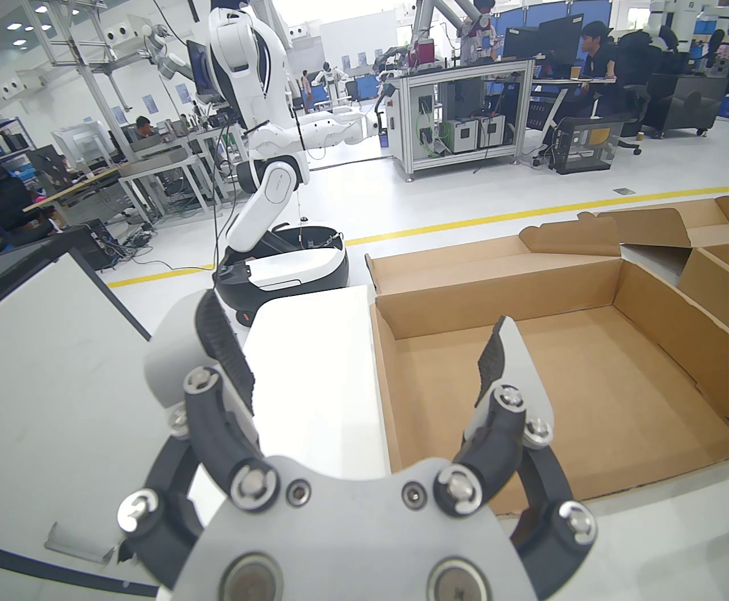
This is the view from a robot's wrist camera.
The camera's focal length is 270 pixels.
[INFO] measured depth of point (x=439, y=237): 190 cm
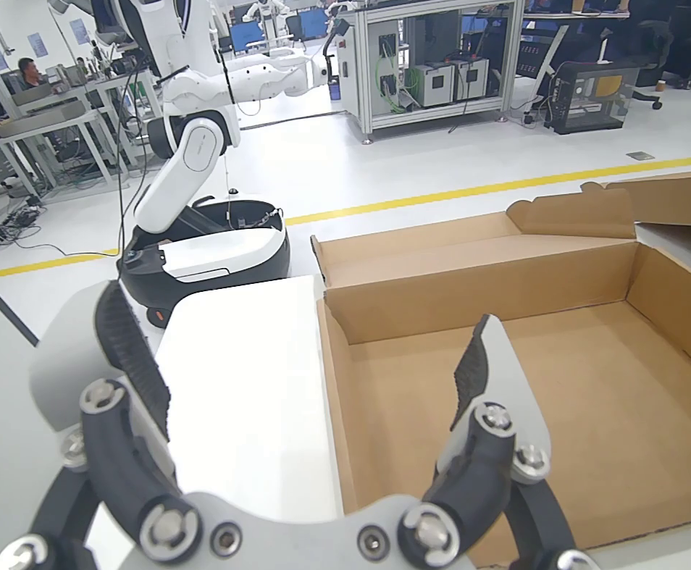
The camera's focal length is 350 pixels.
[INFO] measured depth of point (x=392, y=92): 289 cm
